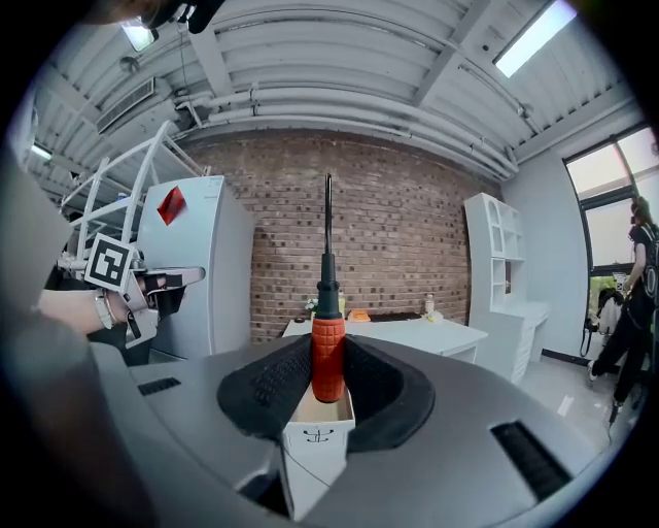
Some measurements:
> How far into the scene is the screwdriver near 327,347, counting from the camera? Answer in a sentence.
From the lens, the screwdriver near 327,347 is about 10 cm away.
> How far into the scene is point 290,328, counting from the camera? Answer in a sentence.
From the lens, point 290,328 is about 93 cm away.
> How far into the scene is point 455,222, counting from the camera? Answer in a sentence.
From the lens, point 455,222 is about 133 cm away.
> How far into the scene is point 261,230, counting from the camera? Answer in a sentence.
From the lens, point 261,230 is about 115 cm away.
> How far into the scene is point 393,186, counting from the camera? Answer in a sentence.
From the lens, point 393,186 is about 128 cm away.
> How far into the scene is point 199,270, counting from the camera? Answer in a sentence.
From the lens, point 199,270 is about 24 cm away.
